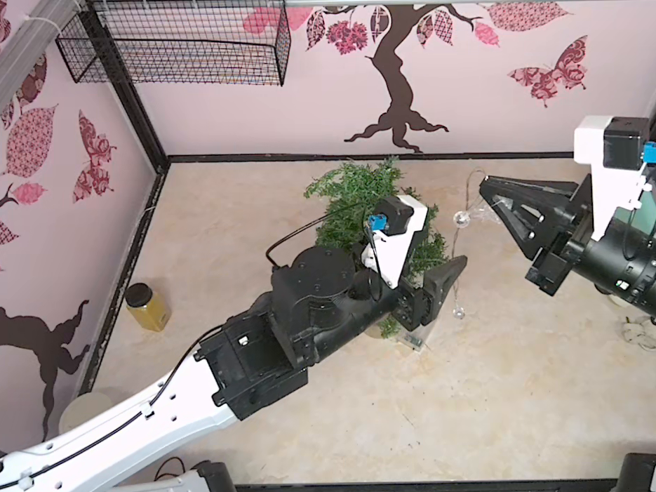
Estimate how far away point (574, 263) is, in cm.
39.3
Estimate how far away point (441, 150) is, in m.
1.253
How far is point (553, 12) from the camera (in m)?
1.018
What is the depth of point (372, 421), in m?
0.854
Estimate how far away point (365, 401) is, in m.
0.872
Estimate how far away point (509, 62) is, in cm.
110.1
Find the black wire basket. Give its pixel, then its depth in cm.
(175, 30), 97.1 cm
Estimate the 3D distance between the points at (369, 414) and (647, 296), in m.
0.588
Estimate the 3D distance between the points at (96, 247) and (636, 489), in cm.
99.7
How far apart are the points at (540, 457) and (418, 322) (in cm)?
44.0
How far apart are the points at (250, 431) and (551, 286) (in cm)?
62.8
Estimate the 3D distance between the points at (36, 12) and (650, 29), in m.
1.143
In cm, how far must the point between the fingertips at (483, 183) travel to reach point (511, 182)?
2.6
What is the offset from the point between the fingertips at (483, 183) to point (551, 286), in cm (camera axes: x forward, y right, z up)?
-4.8, 4.5, -8.6
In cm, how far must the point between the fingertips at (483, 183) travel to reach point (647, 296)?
16.1
